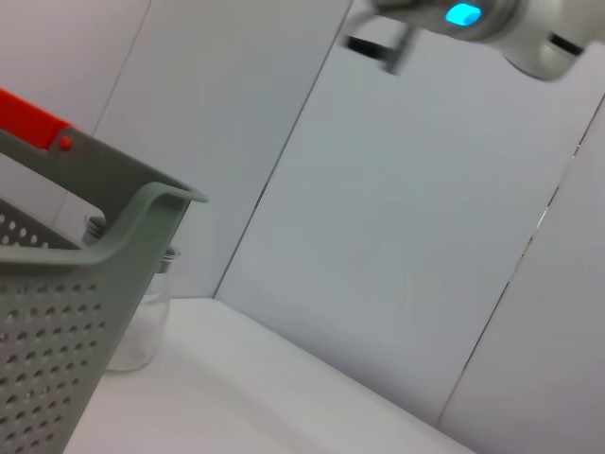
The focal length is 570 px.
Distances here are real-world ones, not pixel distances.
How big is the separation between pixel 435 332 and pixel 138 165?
0.592m

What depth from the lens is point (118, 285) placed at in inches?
10.67

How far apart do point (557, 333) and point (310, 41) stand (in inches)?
20.77

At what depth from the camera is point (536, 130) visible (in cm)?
79.7

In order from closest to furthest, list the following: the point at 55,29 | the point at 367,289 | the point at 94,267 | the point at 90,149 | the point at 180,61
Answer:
1. the point at 94,267
2. the point at 90,149
3. the point at 55,29
4. the point at 180,61
5. the point at 367,289

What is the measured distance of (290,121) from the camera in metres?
0.887

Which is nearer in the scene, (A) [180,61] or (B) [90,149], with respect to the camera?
(B) [90,149]

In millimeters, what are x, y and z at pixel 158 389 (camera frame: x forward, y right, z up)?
(521, -124, -143)

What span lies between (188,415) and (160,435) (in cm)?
5.3

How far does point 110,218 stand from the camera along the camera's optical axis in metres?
0.346

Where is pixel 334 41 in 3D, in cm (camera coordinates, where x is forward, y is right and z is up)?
(88.9, 5.9, 29.2)

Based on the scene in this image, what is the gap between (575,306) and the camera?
772mm

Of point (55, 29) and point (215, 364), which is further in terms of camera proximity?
point (215, 364)

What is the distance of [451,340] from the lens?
2.681ft

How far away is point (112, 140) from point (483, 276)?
20.67 inches

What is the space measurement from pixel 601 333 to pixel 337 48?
0.550m

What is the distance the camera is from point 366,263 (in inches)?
33.78

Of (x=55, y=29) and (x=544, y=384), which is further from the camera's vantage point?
(x=544, y=384)

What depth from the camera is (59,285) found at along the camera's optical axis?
0.233m

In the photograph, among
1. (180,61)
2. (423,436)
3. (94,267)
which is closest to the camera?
(94,267)

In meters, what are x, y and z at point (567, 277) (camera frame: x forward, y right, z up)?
(0.777, 0.363, -0.062)

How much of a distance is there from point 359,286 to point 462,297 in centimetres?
14.7

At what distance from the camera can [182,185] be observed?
1.065 feet
